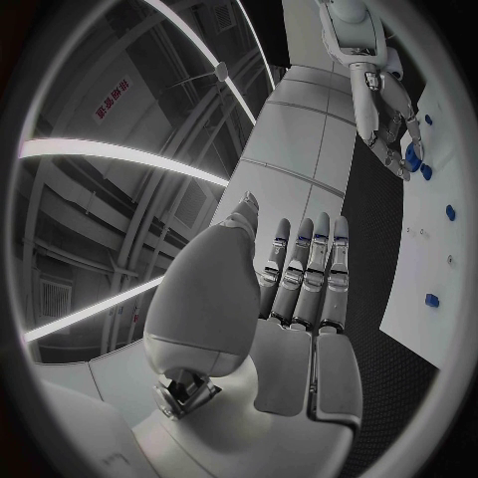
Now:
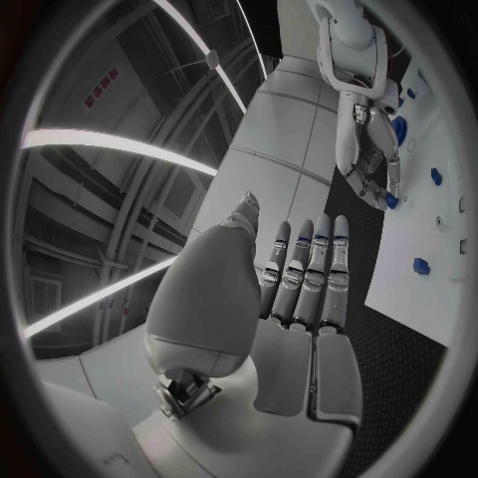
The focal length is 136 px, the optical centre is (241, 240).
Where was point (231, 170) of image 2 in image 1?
[242, 182]
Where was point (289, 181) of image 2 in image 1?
[300, 193]
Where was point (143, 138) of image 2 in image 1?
[155, 150]
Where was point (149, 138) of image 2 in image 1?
[161, 150]
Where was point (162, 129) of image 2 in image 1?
[173, 141]
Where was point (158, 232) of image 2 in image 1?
[170, 241]
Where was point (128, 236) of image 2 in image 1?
[140, 245]
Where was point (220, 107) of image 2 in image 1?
[230, 118]
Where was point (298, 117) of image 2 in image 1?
[307, 126]
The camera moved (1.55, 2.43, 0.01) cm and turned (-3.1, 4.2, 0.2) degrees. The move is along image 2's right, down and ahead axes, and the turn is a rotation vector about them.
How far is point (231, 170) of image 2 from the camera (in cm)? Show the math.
Match in image 1: (242, 182)
Lens distortion: too large to triangulate
Depth: about 141.1 cm
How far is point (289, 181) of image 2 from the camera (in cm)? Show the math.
Match in image 1: (300, 193)
Lens distortion: too large to triangulate
Depth: about 117.9 cm
